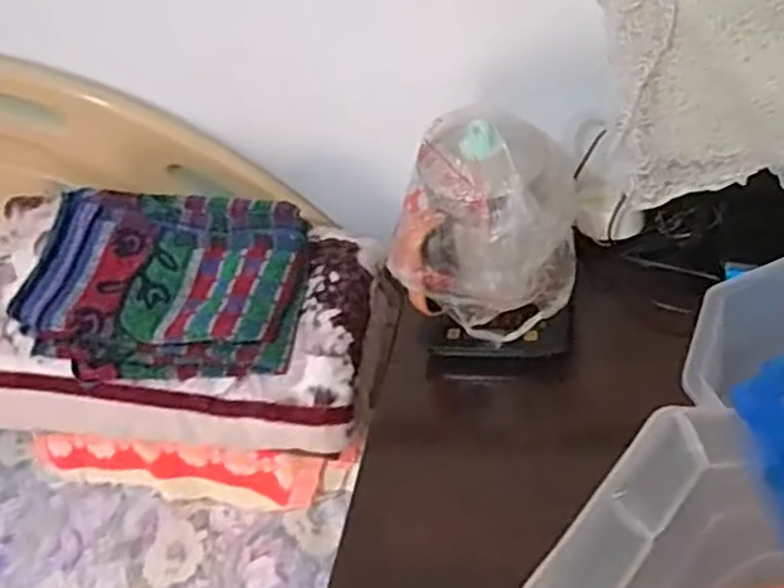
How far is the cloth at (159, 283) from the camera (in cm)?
99.9
